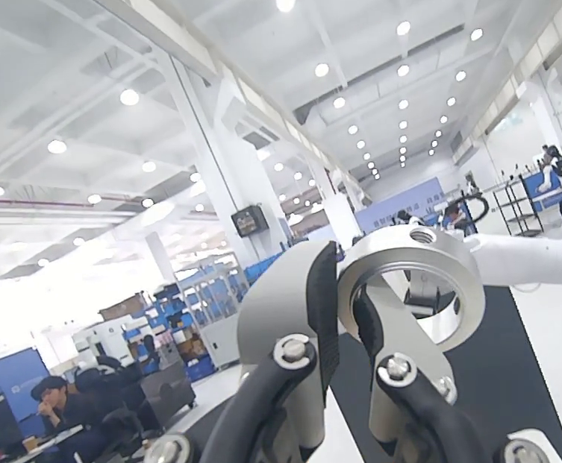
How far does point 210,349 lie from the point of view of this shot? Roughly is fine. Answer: 610 centimeters
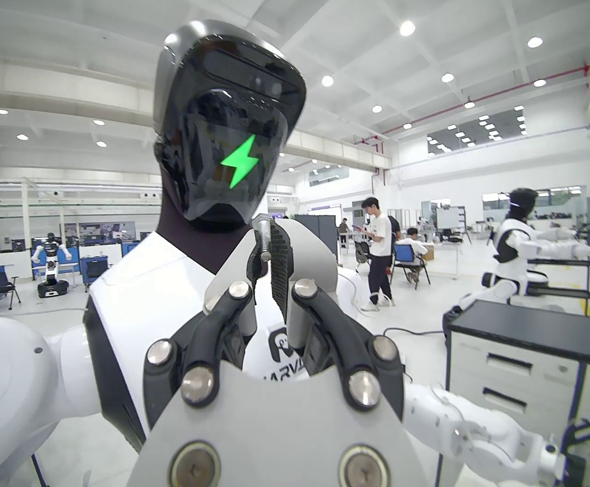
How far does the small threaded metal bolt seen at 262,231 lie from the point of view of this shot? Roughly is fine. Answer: 13 centimeters
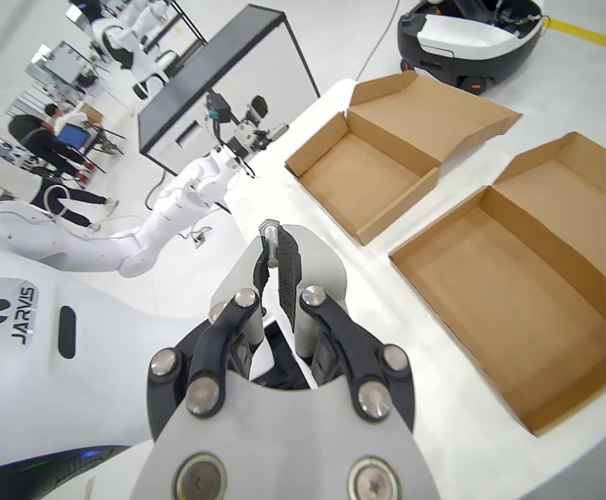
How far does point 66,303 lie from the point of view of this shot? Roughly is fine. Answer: 28 centimeters
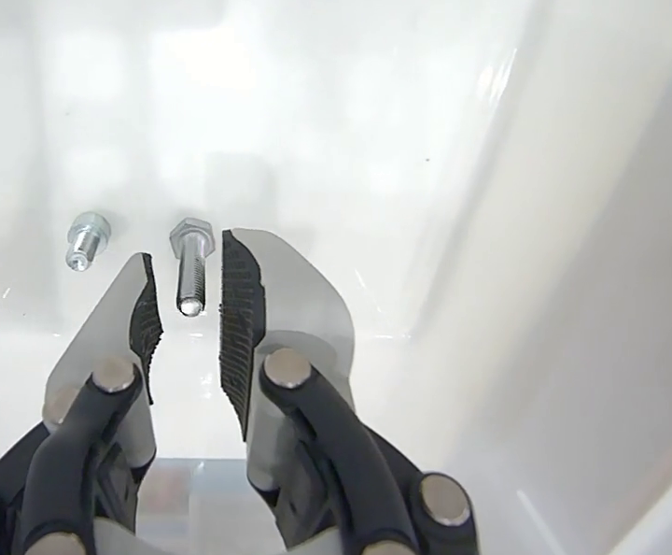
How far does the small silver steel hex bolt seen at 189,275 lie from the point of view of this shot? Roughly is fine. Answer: 12 centimeters
